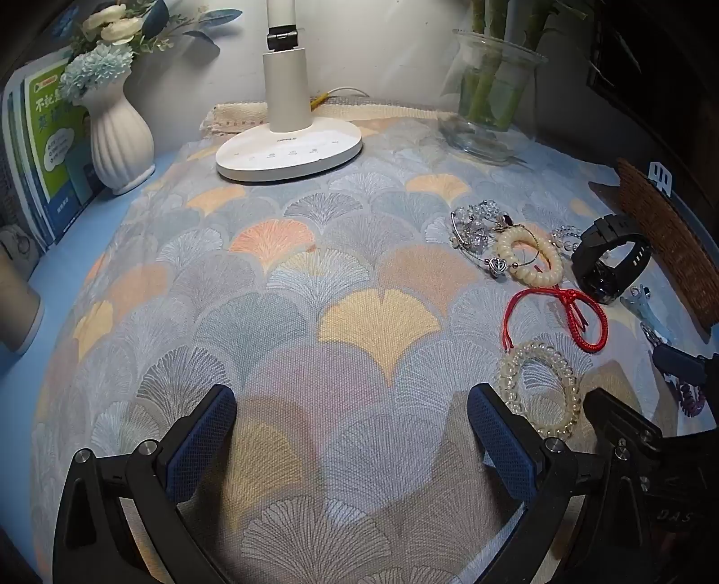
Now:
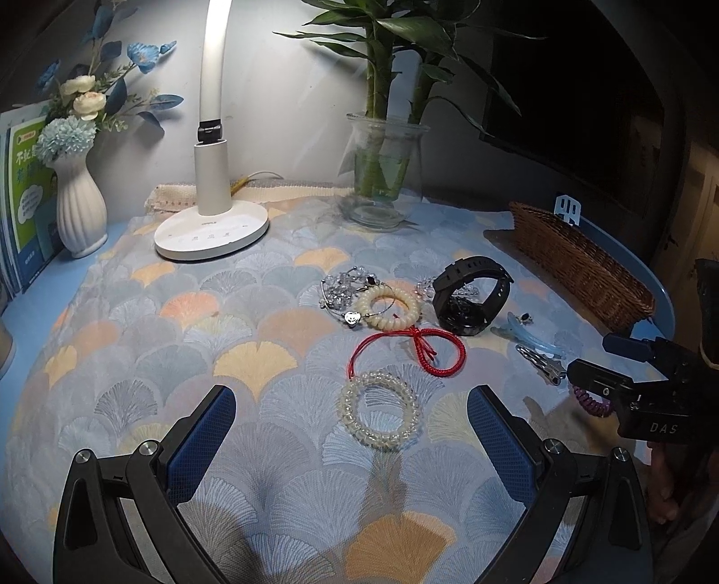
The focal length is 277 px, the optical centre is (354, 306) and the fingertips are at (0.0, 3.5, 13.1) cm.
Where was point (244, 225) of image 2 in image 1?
[333, 141]
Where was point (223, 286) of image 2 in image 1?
[317, 211]
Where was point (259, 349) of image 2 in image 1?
[384, 301]
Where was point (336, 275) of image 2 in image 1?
[466, 208]
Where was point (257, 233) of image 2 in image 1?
[352, 150]
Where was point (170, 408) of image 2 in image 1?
[252, 390]
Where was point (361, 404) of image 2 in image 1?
[520, 385]
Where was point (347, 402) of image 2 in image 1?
[509, 384]
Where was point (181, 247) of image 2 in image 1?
[253, 166]
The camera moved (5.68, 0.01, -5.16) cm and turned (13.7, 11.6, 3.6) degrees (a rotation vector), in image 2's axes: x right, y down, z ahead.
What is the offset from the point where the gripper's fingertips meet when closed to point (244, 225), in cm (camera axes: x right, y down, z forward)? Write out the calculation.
In image 1: (333, 141)
Lens distortion: too large to triangulate
Estimated depth ~ 31.4 cm
Right of the camera ~ -13.6 cm
Down from the camera ~ -10.0 cm
From the fingertips = (right, down, depth) - fingertips = (-13.6, -10.0, 31.4) - (0.0, 3.5, 13.1) = (-13.6, -13.5, 18.3) cm
Between the fingers? no
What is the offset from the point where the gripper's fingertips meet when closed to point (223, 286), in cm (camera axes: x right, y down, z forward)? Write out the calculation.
In image 1: (317, 211)
Lens distortion: too large to triangulate
Estimated depth ~ 24.4 cm
Right of the camera ~ -12.5 cm
Down from the camera ~ -1.9 cm
From the fingertips = (right, down, depth) - fingertips = (-12.5, -1.9, 24.4) - (0.0, 3.5, 13.1) = (-12.5, -5.4, 11.3) cm
Between the fingers? no
